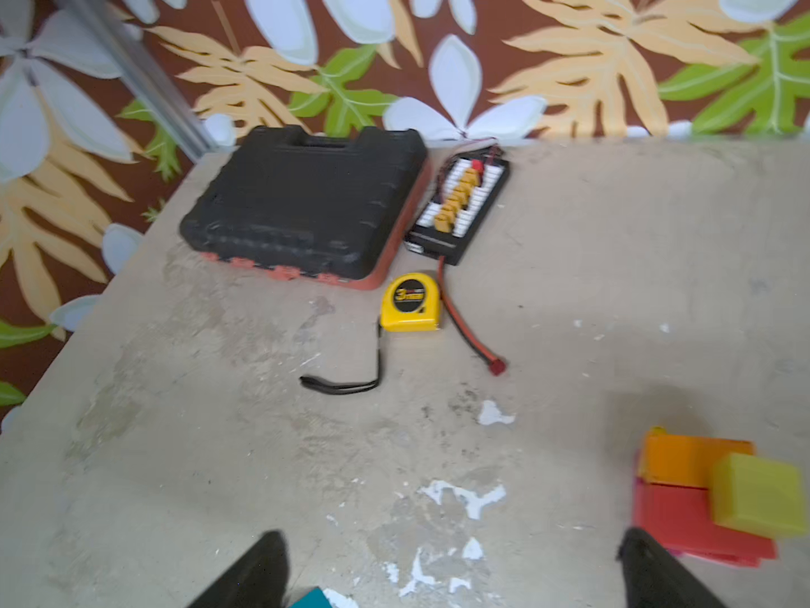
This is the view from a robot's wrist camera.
To align with the gripper, the lime-yellow block at (757,487) must be shifted in the image frame to the left.
The correct sideways move for the gripper to line up with the orange block at (678,459) is to the right.
